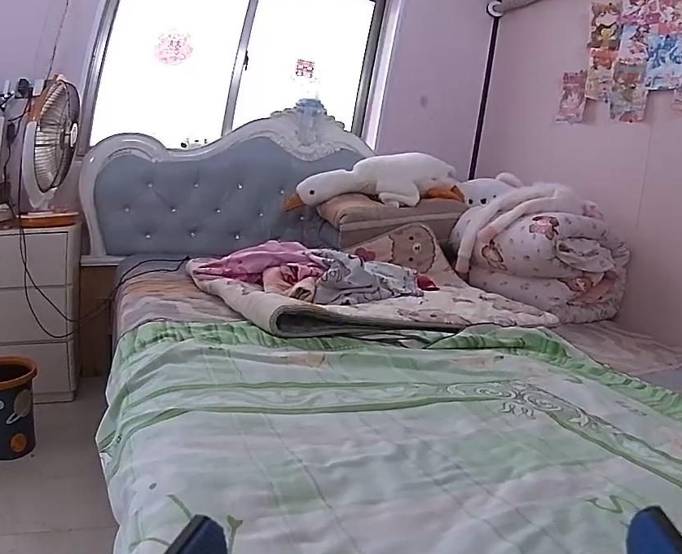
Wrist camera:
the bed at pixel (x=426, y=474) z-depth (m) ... 0.50
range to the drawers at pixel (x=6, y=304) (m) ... 1.61
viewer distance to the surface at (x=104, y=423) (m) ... 0.65
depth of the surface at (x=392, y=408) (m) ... 0.69
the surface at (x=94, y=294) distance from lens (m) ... 1.99
